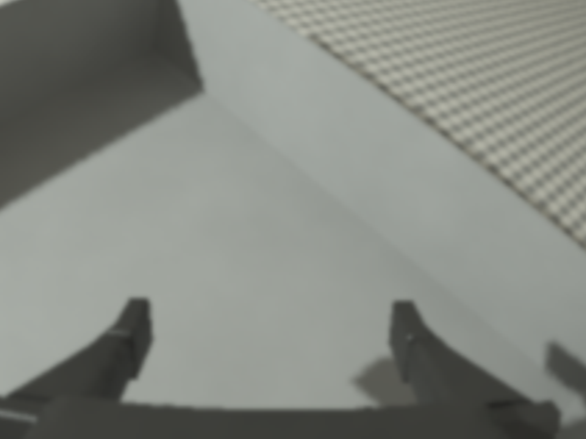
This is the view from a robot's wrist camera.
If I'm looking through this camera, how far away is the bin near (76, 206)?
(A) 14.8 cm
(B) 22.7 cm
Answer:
(B)
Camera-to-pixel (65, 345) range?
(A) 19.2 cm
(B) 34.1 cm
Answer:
(A)
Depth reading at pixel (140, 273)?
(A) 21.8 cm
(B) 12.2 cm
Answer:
(A)
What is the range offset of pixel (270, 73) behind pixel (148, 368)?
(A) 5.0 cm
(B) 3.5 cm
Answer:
(A)
